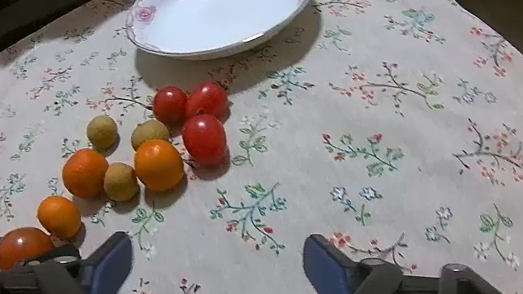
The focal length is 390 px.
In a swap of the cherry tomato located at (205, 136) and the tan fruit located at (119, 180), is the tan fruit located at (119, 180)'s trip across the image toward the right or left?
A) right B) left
A
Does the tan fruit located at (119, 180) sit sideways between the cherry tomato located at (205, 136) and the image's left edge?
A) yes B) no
A
